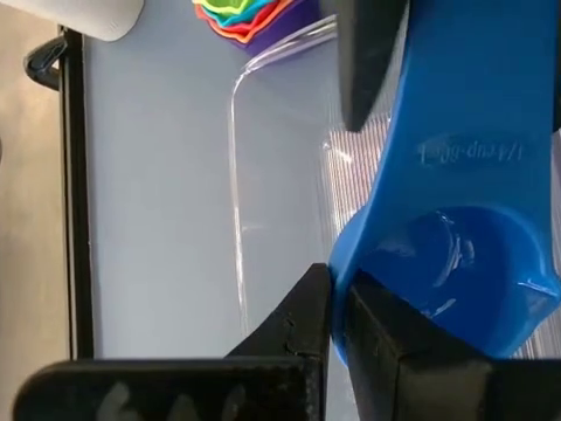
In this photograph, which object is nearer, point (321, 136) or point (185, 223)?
point (321, 136)

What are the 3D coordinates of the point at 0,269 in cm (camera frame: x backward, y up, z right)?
(-229.2, -34.8, -164.2)

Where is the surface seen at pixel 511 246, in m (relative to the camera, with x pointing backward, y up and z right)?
(-0.092, -0.009, 0.058)

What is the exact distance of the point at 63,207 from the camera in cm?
44.4

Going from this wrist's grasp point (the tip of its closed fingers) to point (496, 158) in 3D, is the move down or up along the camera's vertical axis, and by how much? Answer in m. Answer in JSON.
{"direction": "up", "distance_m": 0.031}

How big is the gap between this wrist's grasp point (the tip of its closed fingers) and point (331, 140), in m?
0.205

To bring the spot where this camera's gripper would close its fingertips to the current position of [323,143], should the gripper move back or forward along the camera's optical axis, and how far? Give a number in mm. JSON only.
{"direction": "forward", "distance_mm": 193}

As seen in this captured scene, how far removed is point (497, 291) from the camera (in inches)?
3.87

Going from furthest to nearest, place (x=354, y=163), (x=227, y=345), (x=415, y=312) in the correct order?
1. (x=227, y=345)
2. (x=354, y=163)
3. (x=415, y=312)

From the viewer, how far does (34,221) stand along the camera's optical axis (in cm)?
215.5

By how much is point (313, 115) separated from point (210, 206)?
12.6cm

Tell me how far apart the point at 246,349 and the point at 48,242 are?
2.357m

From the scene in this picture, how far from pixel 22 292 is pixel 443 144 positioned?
8.486 ft

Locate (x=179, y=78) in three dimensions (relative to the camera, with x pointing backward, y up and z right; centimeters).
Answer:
(-39.4, 13.4, -10.3)

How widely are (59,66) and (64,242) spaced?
22.3 centimetres

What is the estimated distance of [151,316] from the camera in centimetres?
38.1

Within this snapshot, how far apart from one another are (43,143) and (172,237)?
7.219 ft

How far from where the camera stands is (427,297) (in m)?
0.104

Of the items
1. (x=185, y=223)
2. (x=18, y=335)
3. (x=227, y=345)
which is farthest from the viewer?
(x=18, y=335)

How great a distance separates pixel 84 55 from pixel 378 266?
511 mm

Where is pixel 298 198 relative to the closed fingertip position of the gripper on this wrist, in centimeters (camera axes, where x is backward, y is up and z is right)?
(-20.0, 3.0, -0.1)

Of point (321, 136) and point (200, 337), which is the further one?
point (200, 337)

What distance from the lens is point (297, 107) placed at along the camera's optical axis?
0.317 metres

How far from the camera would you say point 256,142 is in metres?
0.336

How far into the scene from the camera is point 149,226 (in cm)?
39.5

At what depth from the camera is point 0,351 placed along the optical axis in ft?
7.290

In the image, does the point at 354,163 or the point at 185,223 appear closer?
the point at 354,163
